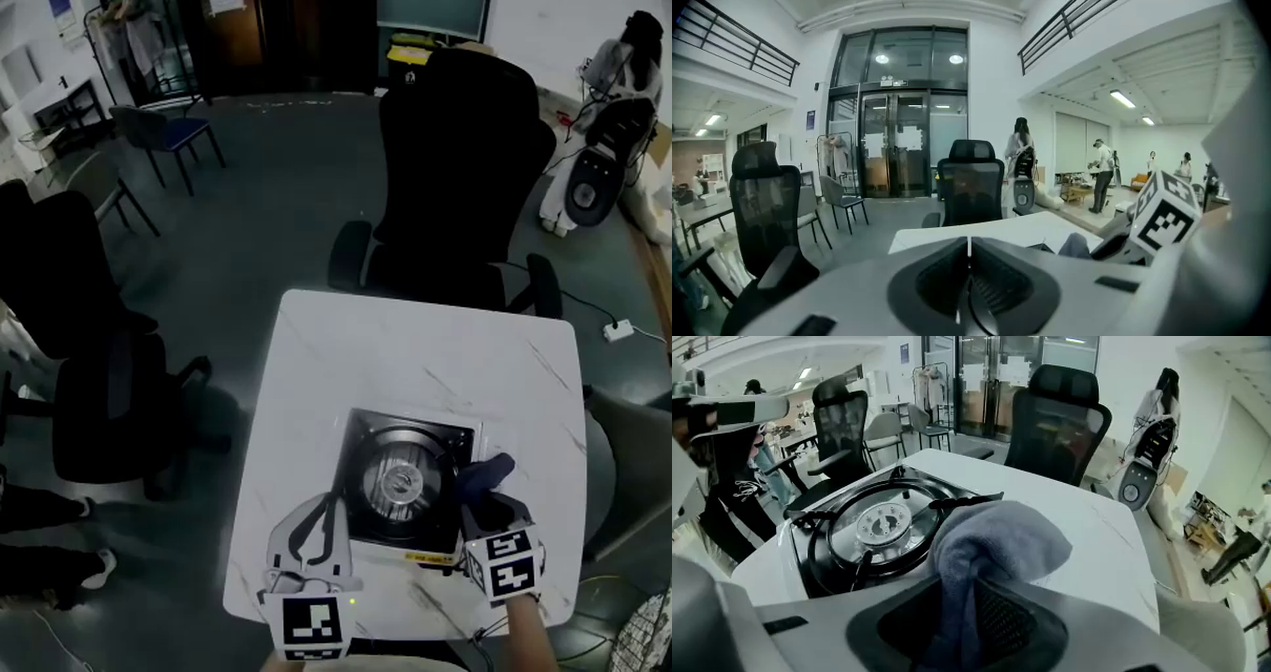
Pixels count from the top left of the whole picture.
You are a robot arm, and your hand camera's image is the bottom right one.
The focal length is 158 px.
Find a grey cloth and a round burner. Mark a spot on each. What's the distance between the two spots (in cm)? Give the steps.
Grey cloth: at (991, 542), depth ≈ 10.0 cm
Round burner: at (881, 524), depth ≈ 17.3 cm
Offset across the image ≈ 11.3 cm
Depth offset = 17.3 - 10.0 = 7.3 cm
Total distance = sqrt(offset across the image^2 + depth offset^2) = sqrt(11.3^2 + 7.3^2) = 13.5 cm
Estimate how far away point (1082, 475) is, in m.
0.71
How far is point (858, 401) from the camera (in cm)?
75.0
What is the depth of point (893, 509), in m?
0.19
